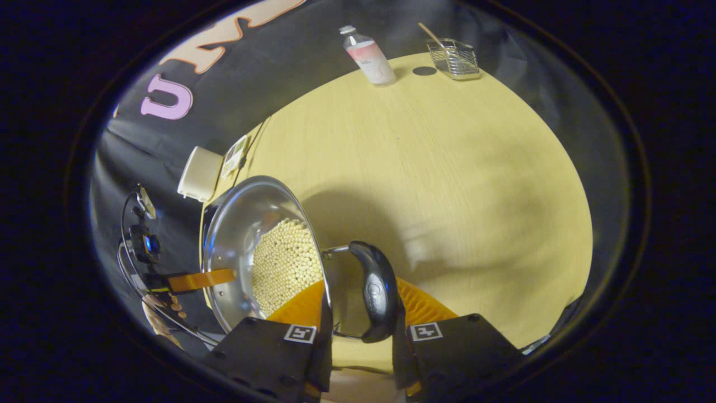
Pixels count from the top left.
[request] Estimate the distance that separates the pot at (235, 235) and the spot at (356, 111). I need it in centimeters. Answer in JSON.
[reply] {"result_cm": 34.9}
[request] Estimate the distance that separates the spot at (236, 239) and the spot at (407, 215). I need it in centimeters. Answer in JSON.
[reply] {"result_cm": 27.3}
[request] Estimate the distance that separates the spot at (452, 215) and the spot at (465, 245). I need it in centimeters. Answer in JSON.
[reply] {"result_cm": 4.5}
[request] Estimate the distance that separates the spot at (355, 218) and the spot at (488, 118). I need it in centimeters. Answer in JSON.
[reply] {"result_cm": 27.9}
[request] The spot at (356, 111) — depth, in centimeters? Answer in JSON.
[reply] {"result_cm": 32.0}
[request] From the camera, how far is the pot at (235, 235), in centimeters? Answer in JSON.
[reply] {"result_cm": 24.4}
